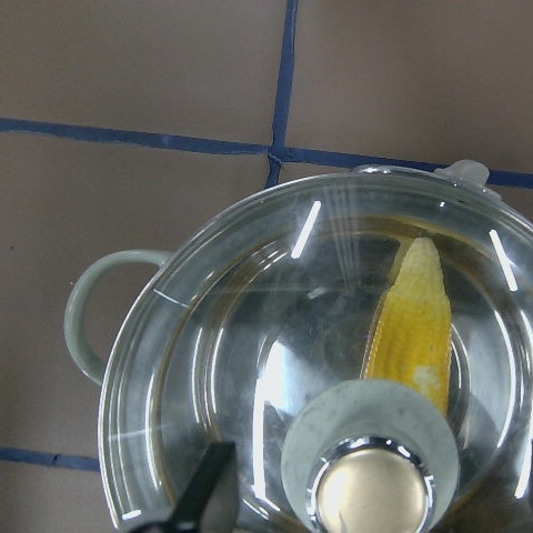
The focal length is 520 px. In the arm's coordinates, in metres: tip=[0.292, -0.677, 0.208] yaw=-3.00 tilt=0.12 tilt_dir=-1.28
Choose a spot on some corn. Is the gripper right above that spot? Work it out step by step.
Corn: at (410, 343)
Going straight down, the gripper lands at: (377, 430)
Error right in the image: about 0.022 m
Error up in the image: about 0.017 m
Image right, in the arm's axes = (cos(yaw), sin(yaw)) = (cos(-3.00), sin(-3.00)) = (-0.990, -0.141)
Image up, in the arm's axes = (-sin(yaw), cos(yaw)) = (0.141, -0.990)
Move = error right * image right + error up * image up = 0.022 * (-0.990, -0.141) + 0.017 * (0.141, -0.990) = (-0.019, -0.020) m
Target = tip + move = (0.292, -0.677) + (-0.019, -0.020) = (0.273, -0.697) m
Length of the move = sqrt((-0.019)^2 + (-0.020)^2) = 0.028 m
Lined up (within 0.02 m)? 0.028 >= 0.02, so no
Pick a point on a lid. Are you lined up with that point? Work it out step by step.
Lid: at (274, 308)
Going straight down, the gripper lands at: (377, 430)
Error right in the image: about -0.056 m
Error up in the image: about 0.035 m
Image right, in the arm's axes = (cos(yaw), sin(yaw)) = (cos(-3.00), sin(-3.00)) = (-0.990, -0.141)
Image up, in the arm's axes = (-sin(yaw), cos(yaw)) = (0.141, -0.990)
Move = error right * image right + error up * image up = -0.056 * (-0.990, -0.141) + 0.035 * (0.141, -0.990) = (0.060, -0.027) m
Target = tip + move = (0.292, -0.677) + (0.060, -0.027) = (0.352, -0.704) m
Length of the move = sqrt(0.060^2 + (-0.027)^2) = 0.066 m
Lined up (within 0.02 m)? 0.066 >= 0.02, so no
